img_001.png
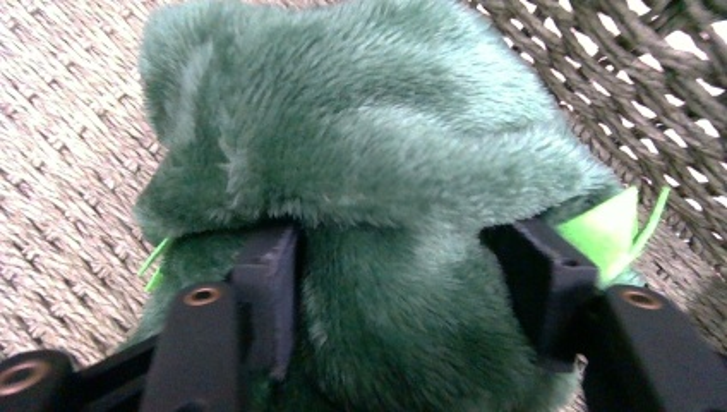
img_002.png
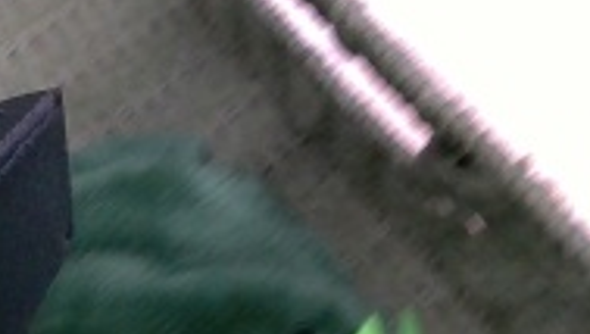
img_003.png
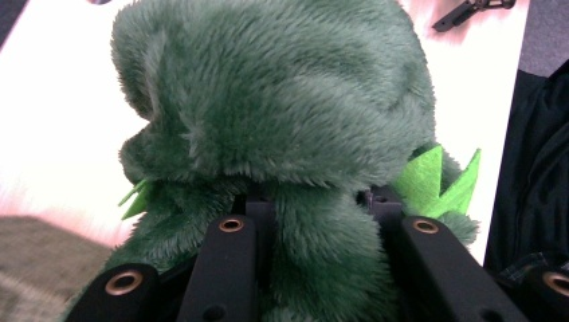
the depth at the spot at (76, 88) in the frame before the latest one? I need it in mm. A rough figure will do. 262mm
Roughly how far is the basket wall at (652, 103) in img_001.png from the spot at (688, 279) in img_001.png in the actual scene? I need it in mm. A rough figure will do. 80mm
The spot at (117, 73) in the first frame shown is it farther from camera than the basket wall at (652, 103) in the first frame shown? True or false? true
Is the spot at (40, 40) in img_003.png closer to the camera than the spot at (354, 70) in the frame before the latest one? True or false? false
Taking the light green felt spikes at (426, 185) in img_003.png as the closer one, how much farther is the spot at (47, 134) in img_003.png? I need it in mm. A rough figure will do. 247mm
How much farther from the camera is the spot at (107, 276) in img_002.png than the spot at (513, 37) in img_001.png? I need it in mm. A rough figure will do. 25mm
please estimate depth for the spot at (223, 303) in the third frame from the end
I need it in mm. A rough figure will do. 64mm
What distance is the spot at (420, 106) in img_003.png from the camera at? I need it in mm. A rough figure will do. 85mm
